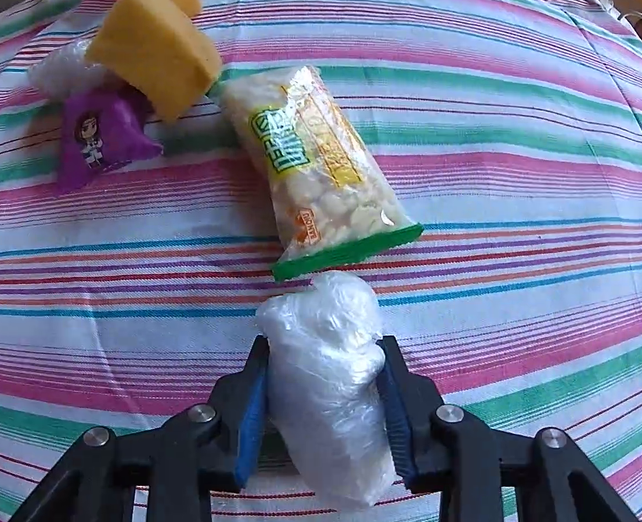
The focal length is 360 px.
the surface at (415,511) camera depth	109 millimeters
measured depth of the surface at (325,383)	90 millimeters
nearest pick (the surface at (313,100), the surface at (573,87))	The surface at (313,100)
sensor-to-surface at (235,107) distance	142 millimeters
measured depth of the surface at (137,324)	129 millimeters
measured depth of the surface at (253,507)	108 millimeters
